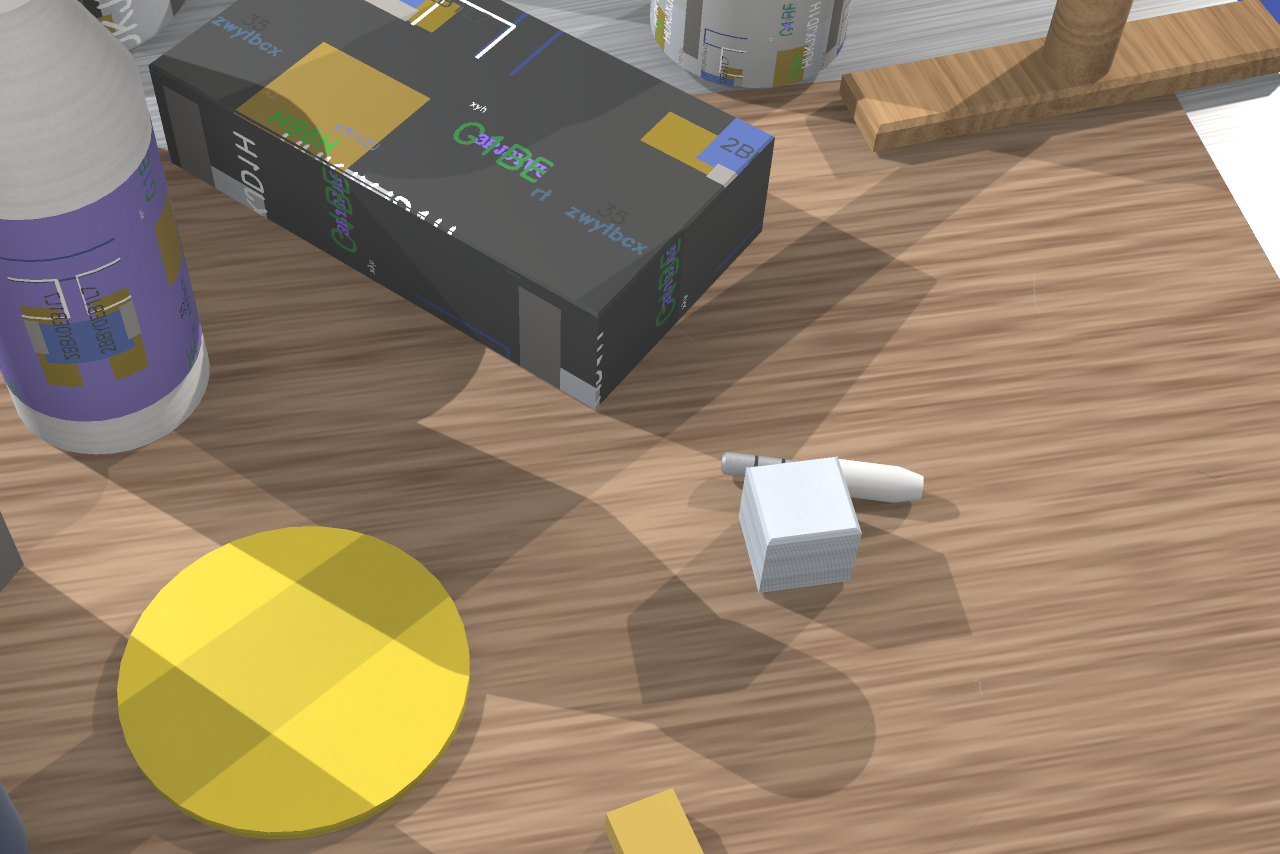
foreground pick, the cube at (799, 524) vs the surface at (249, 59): the cube at (799, 524)
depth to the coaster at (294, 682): 17 in
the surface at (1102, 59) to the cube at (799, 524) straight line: 9 in
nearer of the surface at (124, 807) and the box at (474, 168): the surface at (124, 807)
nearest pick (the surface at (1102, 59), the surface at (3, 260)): the surface at (3, 260)
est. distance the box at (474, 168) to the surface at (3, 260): 5 in
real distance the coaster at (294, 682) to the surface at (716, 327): 7 in
